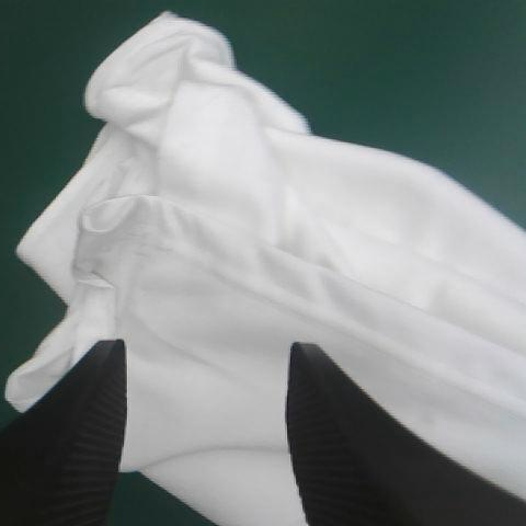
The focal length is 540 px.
Q1. I want to know the distance between the gripper fingertips and the cloth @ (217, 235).
A1. 5.6 in

